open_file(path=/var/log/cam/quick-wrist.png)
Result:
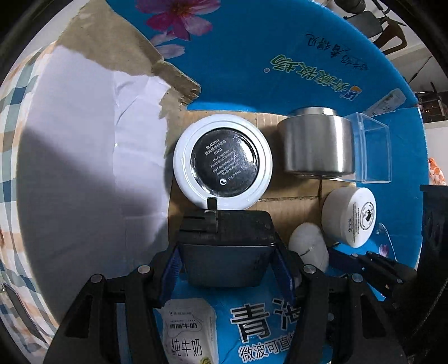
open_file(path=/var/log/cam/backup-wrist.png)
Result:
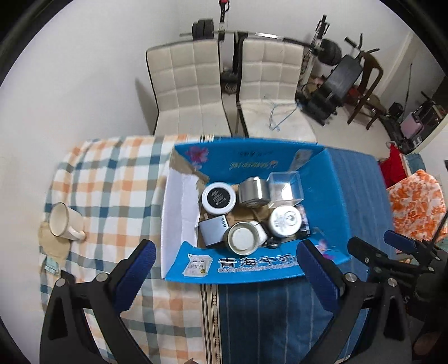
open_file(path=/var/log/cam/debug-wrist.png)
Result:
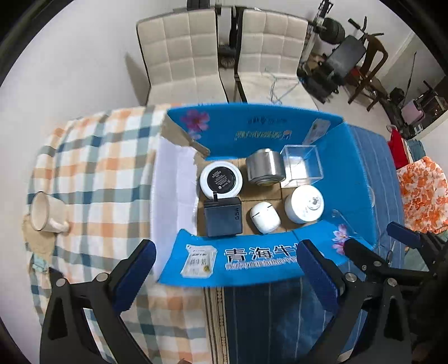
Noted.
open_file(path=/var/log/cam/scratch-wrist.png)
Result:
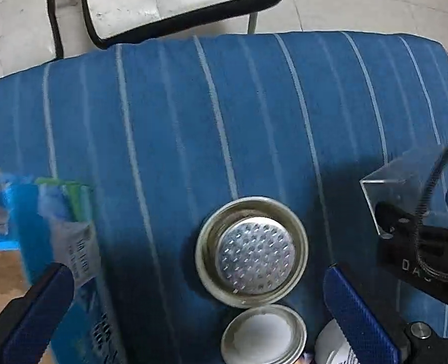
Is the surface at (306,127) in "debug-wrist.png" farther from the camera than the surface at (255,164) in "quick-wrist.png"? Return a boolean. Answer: True
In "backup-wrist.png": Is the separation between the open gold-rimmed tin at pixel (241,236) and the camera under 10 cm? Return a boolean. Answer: False
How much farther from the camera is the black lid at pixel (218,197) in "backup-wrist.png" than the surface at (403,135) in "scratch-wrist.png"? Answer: 7.9 cm
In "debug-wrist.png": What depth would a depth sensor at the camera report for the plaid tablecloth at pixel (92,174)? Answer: 28.3 cm
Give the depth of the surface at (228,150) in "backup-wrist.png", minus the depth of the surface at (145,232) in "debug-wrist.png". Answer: 4.7 cm
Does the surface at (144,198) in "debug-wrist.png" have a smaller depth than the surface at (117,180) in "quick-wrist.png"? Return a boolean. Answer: False
